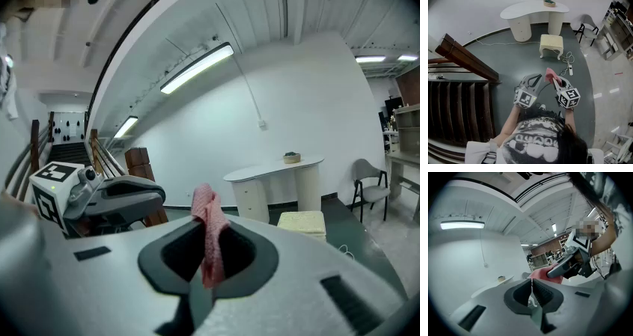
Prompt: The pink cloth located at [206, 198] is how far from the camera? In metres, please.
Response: 0.12 m

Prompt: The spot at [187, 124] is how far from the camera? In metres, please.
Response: 2.15 m

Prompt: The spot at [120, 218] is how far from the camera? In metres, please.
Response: 0.11 m

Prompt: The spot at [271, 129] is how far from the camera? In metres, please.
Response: 1.46 m

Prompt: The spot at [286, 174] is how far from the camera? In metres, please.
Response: 1.47 m

